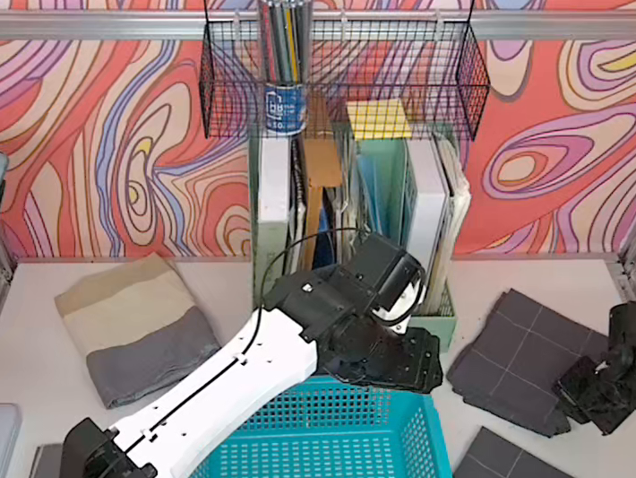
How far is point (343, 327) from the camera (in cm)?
57.5
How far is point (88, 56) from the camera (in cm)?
97.1
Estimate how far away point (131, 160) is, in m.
1.11
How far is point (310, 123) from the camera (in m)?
0.86
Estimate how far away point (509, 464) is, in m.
0.95
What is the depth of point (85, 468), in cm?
49.8
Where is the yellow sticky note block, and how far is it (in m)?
(368, 118), 0.931 m
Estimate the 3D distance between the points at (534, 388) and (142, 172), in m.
0.74
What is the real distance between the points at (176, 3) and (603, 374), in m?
0.77
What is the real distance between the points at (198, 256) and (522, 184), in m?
0.60
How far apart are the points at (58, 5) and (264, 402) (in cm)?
68.4
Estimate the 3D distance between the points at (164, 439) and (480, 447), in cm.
60.3
